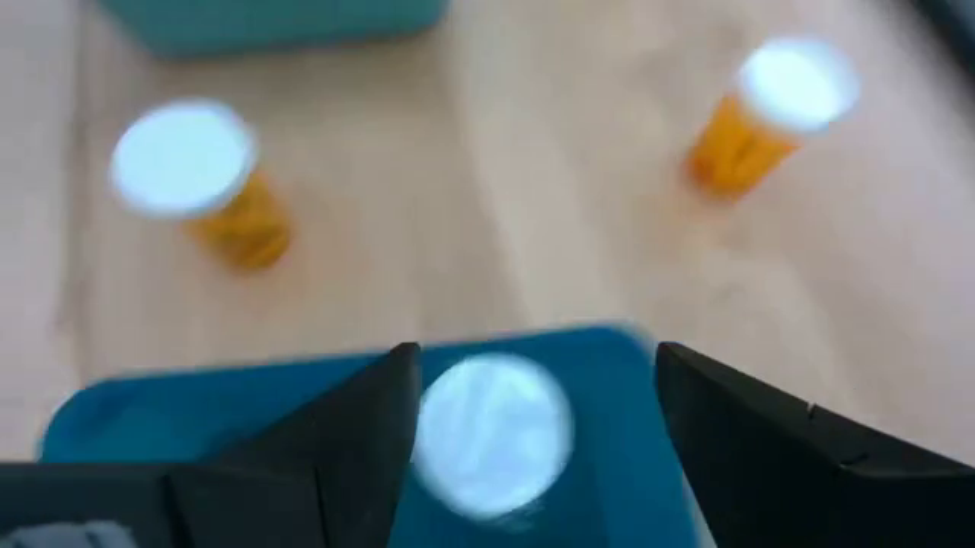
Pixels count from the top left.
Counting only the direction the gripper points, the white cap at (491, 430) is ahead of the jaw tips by 2.3 centimetres.
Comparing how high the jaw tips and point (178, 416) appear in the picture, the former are higher.
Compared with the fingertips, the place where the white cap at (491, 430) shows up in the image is lower.
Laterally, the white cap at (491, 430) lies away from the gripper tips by 1.0 centimetres to the left.
